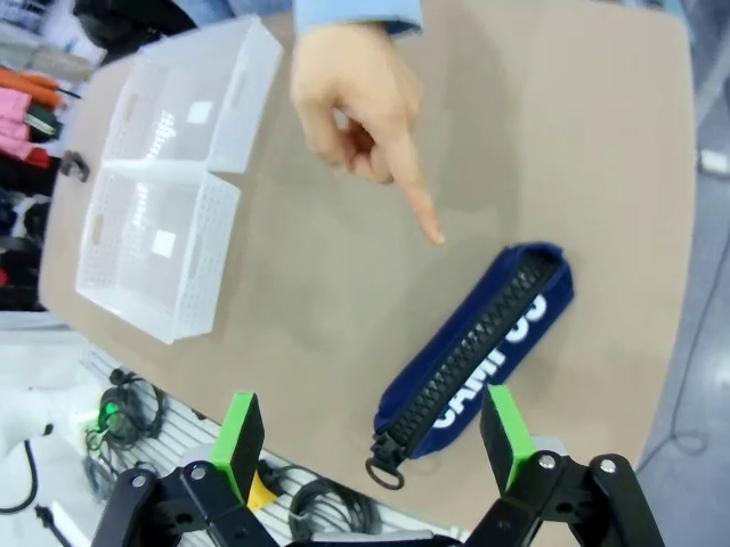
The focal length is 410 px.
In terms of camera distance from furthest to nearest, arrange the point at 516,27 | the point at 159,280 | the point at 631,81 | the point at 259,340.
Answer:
the point at 159,280, the point at 259,340, the point at 516,27, the point at 631,81

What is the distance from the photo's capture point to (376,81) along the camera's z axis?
238 millimetres

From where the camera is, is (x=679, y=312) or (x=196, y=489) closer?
(x=196, y=489)

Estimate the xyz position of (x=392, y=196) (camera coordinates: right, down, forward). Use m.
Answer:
(0.029, -0.087, 0.422)

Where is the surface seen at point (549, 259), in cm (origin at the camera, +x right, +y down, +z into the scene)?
(13.8, -1.6, 29.0)

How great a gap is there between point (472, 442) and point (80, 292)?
60.8 cm

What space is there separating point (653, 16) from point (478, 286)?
37.0cm

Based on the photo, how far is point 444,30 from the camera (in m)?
0.410

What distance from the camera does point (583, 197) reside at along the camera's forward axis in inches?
13.42

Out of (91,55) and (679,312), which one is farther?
(91,55)

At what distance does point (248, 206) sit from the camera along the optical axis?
0.507 meters

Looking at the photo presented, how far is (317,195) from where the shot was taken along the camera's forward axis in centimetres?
46.2

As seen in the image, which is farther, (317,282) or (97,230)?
(97,230)

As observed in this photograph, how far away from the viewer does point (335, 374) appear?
0.438m

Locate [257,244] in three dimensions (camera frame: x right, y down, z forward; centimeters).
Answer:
(-13.2, -4.5, 49.5)

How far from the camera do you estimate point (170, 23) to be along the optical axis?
171.8 cm

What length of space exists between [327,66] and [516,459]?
0.235 metres

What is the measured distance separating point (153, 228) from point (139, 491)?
59.8 centimetres

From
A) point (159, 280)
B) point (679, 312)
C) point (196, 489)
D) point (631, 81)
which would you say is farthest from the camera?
point (159, 280)

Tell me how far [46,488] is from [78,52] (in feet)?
12.544

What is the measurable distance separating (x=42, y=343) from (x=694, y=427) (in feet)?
9.057

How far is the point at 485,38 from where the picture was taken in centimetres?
38.9

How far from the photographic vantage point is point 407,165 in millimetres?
263
